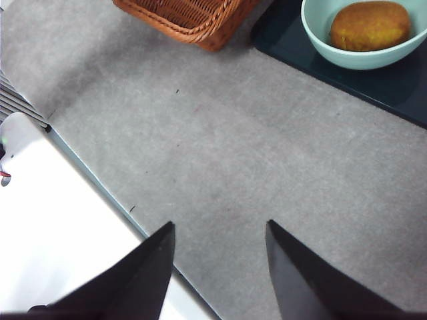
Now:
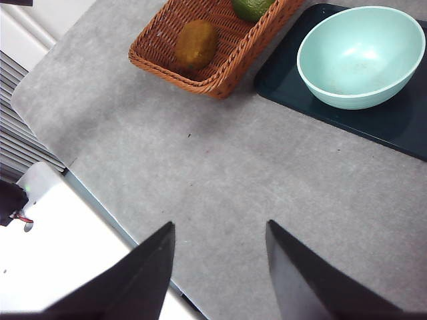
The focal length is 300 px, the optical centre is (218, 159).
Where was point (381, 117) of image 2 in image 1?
[388, 80]
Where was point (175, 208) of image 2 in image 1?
[160, 169]
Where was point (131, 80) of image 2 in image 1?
[115, 25]
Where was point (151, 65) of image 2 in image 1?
[135, 8]
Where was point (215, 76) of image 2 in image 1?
[207, 23]
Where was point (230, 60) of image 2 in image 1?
[225, 5]
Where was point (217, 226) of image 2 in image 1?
[203, 190]
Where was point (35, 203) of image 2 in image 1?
[12, 156]
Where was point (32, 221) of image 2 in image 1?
[9, 175]
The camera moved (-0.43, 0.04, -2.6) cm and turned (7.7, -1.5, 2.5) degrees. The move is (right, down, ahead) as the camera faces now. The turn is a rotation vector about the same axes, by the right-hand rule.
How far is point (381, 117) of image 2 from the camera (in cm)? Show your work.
Match in image 1: (388, 80)
Lens distortion: small
With the camera's turn undone = (388, 80) rotated by (-7.7, 1.5, -2.5) degrees = (391, 114)
Parallax in x = 391 - 381 = 10 px
Pixels from centre = 391 - 218 = 173 px
Depth = (focal length · move right - pixels from centre · move ahead) / parallax = (300 · (-0.43) - 173 · (-2.6)) / 10 = (-129 - (-449.8)) / 10 = 320.8 / 10 = 32.1 cm
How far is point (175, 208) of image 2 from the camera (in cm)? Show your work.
Match in image 1: (160, 169)
Lens distortion: small
With the camera's turn undone = (160, 169) rotated by (-7.7, 1.5, -2.5) degrees = (169, 212)
Parallax in x = 169 - 175 = -6 px, too small to triangulate
Depth ≈ 38.1 cm
